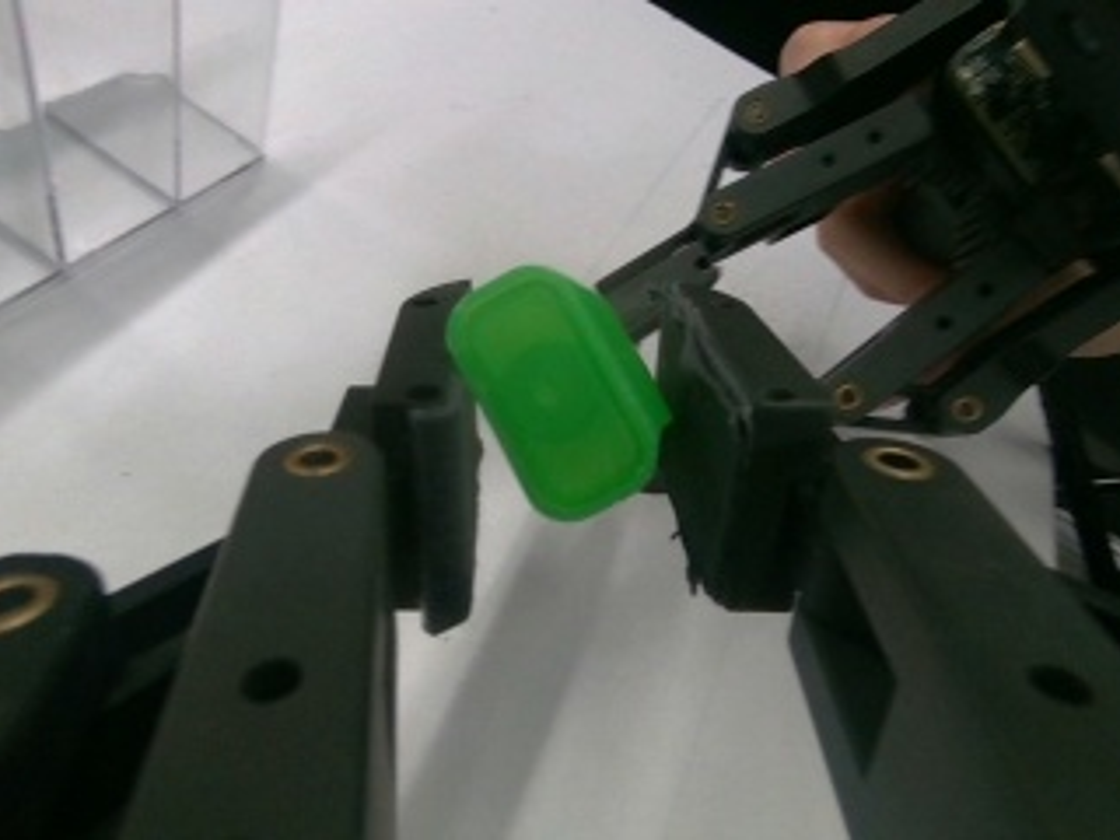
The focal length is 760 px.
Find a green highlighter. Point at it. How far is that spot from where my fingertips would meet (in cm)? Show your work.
Where the fingertips would meet: at (548, 387), depth ≈ 10.8 cm
Green highlighter: at (558, 379), depth ≈ 9.1 cm
Forward = object depth − fingertip depth = 9.1 − 10.8 = -1.7 cm
Right of the fingertips ≈ 0.1 cm
Down from the fingertips ≈ 0.0 cm
Straight-line distance = √(forward² + right² + down²) = √((-1.7)² + 0.1² + 0.0²) = 1.7 cm
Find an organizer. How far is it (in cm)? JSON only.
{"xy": [1, 131], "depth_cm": 16.4}
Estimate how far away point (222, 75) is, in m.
0.215
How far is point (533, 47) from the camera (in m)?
0.368
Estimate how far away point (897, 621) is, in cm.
6.1
